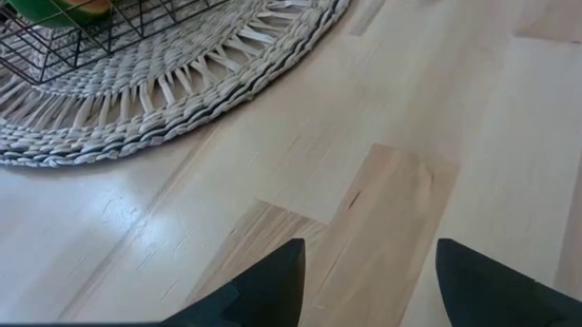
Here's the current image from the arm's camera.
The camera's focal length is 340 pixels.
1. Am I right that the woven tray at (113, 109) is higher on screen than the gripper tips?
yes
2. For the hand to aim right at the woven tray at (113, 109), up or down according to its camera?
up
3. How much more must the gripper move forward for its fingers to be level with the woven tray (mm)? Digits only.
129
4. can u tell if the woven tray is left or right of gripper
left
